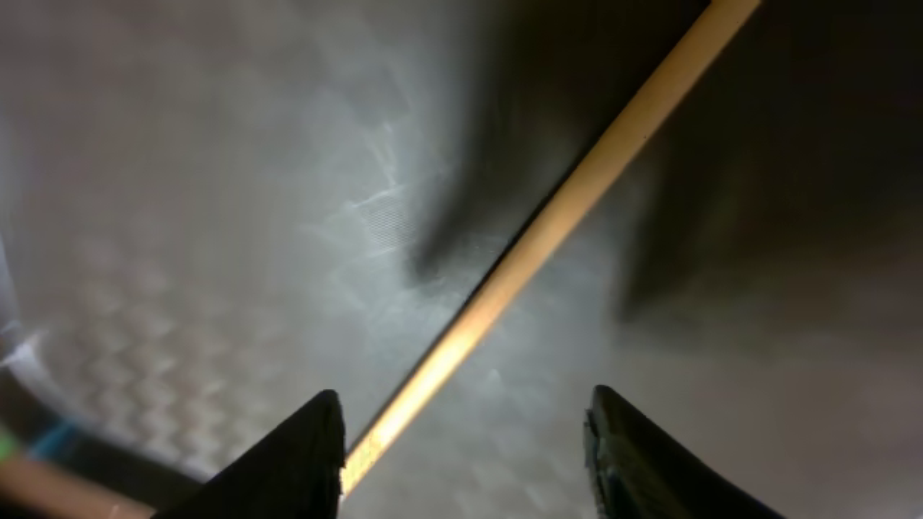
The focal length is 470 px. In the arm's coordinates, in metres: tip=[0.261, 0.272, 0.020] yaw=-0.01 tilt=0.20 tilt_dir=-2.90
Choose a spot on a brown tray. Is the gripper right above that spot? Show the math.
Brown tray: at (186, 216)
Going straight down, the gripper lands at: (478, 343)
Error right in the image ≈ -0.077 m
Error up in the image ≈ 0.028 m
Image right, in the arm's axes = (cos(yaw), sin(yaw)) = (cos(-0.01), sin(-0.01)) = (1.000, -0.010)
Image up, in the arm's axes = (-sin(yaw), cos(yaw)) = (0.010, 1.000)
Move = error right * image right + error up * image up = -0.077 * (1.000, -0.010) + 0.028 * (0.010, 1.000) = (-0.077, 0.029) m
Target = tip + move = (0.261, 0.272) + (-0.077, 0.029) = (0.184, 0.301) m
Distance to move = sqrt((-0.077)^2 + 0.029^2) = 0.082 m
Lined up (within 0.02 m)? 0.082 >= 0.02, so no
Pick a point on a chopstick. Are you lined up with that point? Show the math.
Chopstick: at (577, 196)
Going straight down, the gripper lands at: (478, 343)
Error right in the image ≈ 0.020 m
Error up in the image ≈ 0.041 m
Image right, in the arm's axes = (cos(yaw), sin(yaw)) = (cos(-0.01), sin(-0.01)) = (1.000, -0.010)
Image up, in the arm's axes = (-sin(yaw), cos(yaw)) = (0.010, 1.000)
Move = error right * image right + error up * image up = 0.020 * (1.000, -0.010) + 0.041 * (0.010, 1.000) = (0.020, 0.041) m
Target = tip + move = (0.261, 0.272) + (0.020, 0.041) = (0.281, 0.313) m
Distance to move = sqrt(0.020^2 + 0.041^2) = 0.046 m
Lined up (within 0.02 m)? 0.046 >= 0.02, so no
